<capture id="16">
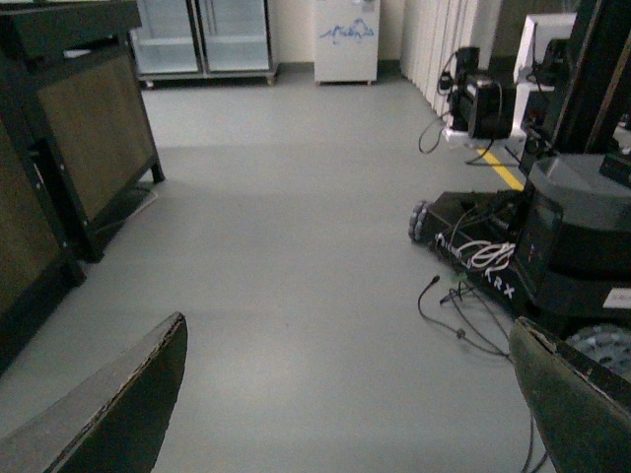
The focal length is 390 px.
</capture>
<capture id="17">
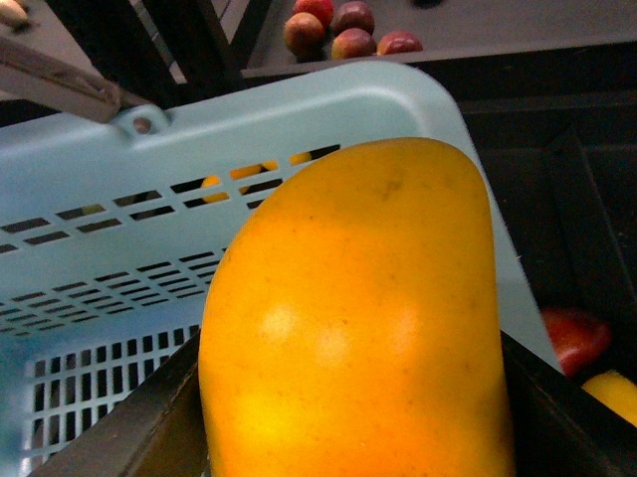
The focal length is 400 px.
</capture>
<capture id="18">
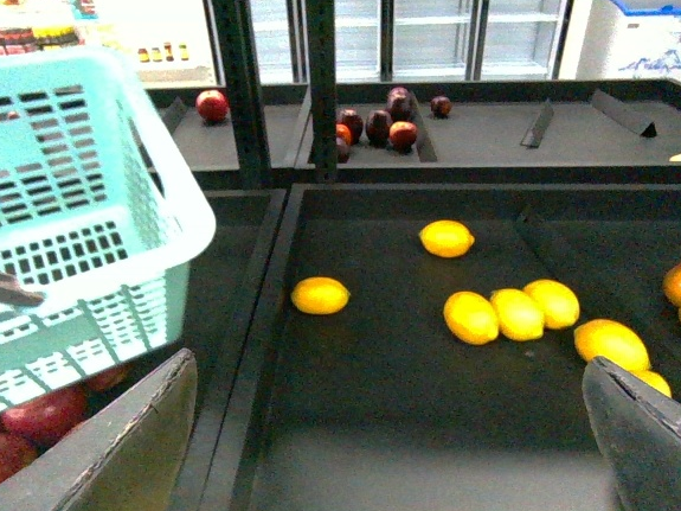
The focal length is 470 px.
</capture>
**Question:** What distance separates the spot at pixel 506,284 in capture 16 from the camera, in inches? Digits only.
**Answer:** 40.7

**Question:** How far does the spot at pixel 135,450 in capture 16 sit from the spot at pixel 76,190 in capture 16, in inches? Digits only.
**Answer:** 54.6

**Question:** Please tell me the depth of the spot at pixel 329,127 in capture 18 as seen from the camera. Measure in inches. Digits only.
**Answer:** 35.4

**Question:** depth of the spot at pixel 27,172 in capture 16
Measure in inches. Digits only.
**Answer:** 41.5

